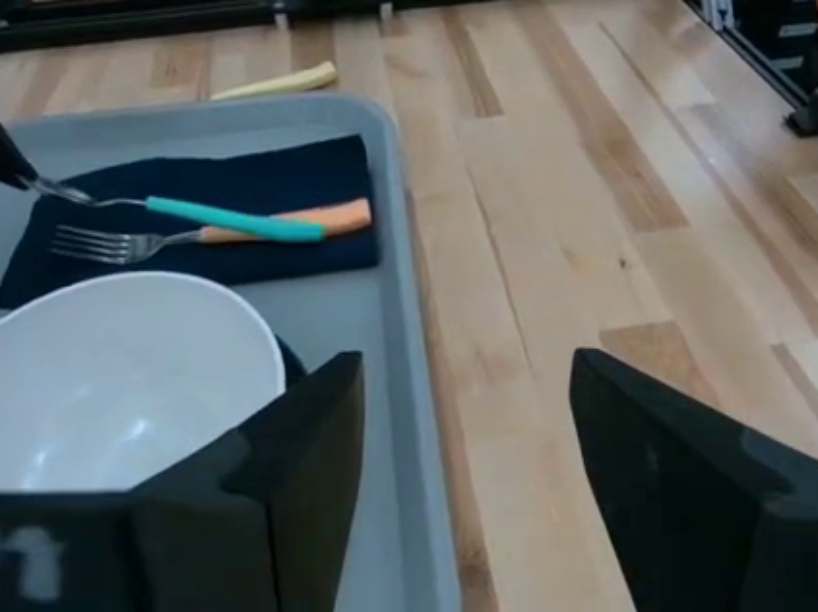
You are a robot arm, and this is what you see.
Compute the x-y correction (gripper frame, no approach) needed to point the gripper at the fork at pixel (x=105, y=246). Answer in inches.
8.4 inches left / 2.7 inches down
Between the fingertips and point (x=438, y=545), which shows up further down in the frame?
point (x=438, y=545)
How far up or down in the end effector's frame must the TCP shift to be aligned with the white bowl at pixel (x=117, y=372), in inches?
3.6 inches down
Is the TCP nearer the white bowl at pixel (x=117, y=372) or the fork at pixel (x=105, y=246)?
the white bowl
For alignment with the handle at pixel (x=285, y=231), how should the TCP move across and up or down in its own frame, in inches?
3.7 inches left / 2.2 inches down
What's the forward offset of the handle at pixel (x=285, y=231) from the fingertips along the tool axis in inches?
11.3 inches
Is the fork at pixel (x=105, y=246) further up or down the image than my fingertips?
up
